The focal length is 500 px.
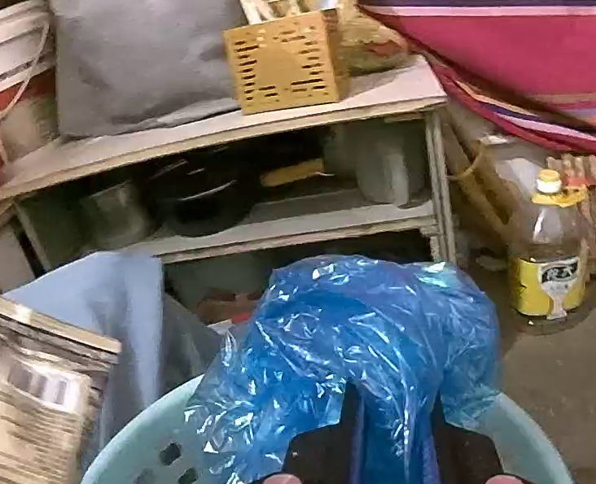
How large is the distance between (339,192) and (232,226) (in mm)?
196

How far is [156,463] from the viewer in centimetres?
27.6

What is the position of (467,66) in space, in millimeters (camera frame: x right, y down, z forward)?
(332, -362, 934)

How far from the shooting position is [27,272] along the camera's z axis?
2.872 feet

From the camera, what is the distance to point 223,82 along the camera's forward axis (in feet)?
2.488

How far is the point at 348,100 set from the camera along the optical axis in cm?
68.3

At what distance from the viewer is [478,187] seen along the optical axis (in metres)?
0.968

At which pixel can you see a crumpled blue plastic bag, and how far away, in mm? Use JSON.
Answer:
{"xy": [351, 353], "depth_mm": 120}

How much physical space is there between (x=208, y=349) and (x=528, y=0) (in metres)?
0.862

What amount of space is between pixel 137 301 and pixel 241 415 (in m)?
0.386

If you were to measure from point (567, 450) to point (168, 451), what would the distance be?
2.331ft

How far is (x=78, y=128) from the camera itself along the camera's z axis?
3.192 feet

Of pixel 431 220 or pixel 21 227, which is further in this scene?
pixel 21 227

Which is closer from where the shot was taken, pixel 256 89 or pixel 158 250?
pixel 256 89

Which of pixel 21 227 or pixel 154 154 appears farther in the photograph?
pixel 21 227

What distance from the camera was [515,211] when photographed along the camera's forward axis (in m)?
0.955

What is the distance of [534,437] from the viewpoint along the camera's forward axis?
20.5 centimetres

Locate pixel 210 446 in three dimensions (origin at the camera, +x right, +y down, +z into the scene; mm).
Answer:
(-26, 57, 134)
